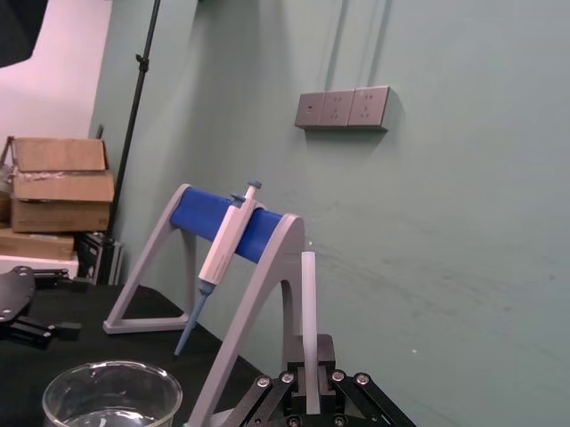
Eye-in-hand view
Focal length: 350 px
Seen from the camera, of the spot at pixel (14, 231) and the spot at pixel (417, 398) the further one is the spot at pixel (14, 231).
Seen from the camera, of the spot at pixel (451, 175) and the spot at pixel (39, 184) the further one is the spot at pixel (39, 184).
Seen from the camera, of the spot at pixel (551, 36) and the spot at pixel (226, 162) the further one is the spot at pixel (226, 162).
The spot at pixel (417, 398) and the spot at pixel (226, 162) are 88.6 cm apart.
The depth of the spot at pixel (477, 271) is 61.7 cm.
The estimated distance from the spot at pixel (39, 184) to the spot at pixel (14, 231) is 26.2 cm.
